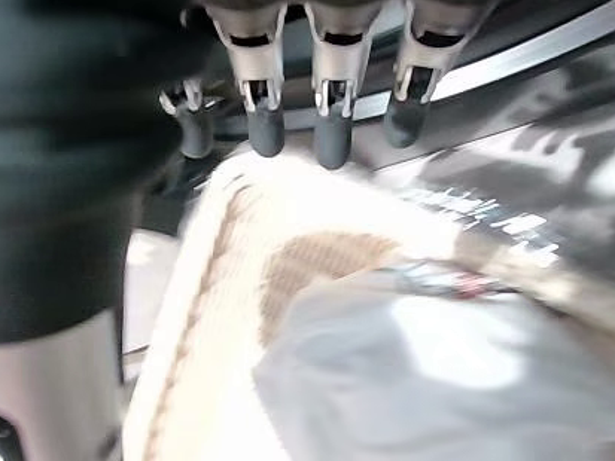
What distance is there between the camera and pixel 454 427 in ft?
0.718

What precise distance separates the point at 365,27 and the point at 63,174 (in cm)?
10.6

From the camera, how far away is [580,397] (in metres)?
0.209

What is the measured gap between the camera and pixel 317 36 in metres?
0.146

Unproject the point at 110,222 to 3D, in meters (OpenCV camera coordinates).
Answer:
(-0.027, -0.001, 0.064)

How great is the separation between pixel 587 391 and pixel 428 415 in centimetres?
6.8

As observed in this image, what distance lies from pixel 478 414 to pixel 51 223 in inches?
8.34

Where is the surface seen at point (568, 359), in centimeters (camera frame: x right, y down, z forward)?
(11.4, 5.7, 21.3)

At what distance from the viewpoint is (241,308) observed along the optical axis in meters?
0.305

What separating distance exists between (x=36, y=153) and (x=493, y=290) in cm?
21.5

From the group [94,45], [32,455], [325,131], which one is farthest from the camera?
[325,131]

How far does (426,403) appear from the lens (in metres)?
0.224

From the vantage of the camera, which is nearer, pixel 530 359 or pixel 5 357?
pixel 5 357

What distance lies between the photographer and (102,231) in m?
0.064

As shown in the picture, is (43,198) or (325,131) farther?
(325,131)

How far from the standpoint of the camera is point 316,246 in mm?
283

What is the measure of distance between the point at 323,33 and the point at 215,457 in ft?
0.977

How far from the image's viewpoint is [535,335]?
0.216 meters

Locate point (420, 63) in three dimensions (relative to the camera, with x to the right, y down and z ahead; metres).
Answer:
(0.032, -0.048, 0.143)

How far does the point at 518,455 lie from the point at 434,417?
0.126 ft

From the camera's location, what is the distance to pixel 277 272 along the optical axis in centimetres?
29.6

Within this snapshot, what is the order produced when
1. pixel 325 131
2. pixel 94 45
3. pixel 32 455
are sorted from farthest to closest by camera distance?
pixel 325 131 > pixel 32 455 > pixel 94 45
